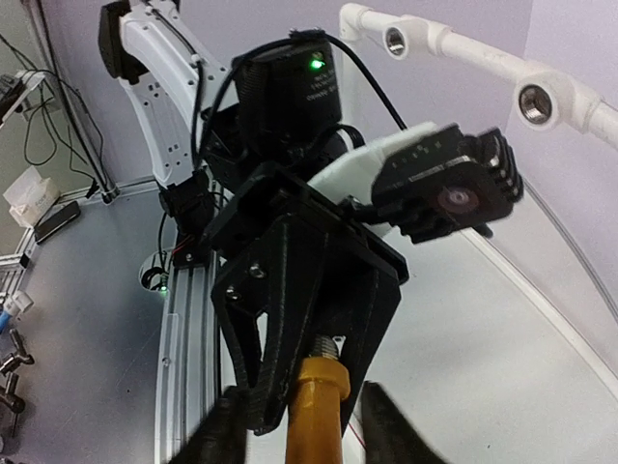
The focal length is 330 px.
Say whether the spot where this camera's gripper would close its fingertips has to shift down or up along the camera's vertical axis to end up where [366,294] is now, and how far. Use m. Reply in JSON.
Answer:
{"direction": "up", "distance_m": 0.023}

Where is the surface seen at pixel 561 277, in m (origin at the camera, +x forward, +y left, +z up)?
(0.502, -0.499, -0.087)

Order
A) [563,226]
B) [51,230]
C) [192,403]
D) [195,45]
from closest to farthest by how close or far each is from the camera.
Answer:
[192,403]
[195,45]
[563,226]
[51,230]

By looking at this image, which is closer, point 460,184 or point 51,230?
point 460,184

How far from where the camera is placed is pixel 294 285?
123 millimetres

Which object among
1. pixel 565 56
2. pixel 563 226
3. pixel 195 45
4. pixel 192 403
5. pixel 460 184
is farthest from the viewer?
pixel 563 226

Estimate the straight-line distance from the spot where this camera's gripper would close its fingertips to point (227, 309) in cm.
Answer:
6.8

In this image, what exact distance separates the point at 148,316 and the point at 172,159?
26.6cm

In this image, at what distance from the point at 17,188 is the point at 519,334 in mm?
1191

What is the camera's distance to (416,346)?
45.6 cm

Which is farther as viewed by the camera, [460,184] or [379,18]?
[379,18]

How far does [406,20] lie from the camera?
25.8cm

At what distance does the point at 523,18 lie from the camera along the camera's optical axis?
0.55m

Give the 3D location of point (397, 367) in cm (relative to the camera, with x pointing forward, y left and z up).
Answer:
(43.8, -13.7, -19.3)

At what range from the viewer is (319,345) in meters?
0.13

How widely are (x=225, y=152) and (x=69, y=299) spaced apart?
54.0 cm

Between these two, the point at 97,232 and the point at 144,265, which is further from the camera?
the point at 97,232

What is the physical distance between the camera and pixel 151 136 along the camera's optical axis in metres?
0.43

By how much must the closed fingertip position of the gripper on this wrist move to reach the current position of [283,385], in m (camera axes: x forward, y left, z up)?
(0.014, 0.009, -0.002)

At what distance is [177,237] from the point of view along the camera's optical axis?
0.62m

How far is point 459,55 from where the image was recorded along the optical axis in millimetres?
240

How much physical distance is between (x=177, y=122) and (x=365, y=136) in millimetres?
462

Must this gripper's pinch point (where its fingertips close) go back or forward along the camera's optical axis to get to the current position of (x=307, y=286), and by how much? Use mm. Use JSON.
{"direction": "forward", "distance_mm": 31}

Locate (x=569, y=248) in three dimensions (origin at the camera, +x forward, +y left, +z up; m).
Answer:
(0.548, -0.566, -0.034)

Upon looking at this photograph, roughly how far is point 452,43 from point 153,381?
56.3 centimetres

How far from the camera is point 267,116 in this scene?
18.8 cm

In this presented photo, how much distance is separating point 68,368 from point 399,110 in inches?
33.98
